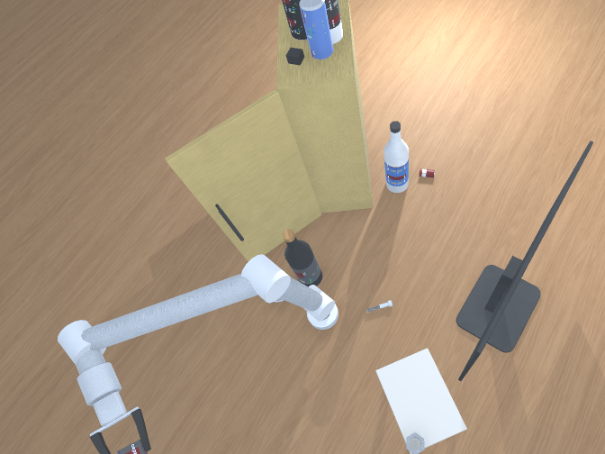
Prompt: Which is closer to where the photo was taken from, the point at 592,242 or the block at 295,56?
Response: block at 295,56

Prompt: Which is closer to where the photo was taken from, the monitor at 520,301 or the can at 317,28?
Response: can

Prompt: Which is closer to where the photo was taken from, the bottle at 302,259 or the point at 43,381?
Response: bottle at 302,259

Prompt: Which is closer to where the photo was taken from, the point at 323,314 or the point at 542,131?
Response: point at 323,314

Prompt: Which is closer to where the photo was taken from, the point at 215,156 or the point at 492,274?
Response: point at 215,156

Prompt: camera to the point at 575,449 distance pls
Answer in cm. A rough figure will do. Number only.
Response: 102

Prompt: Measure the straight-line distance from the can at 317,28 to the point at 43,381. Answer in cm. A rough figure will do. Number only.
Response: 131

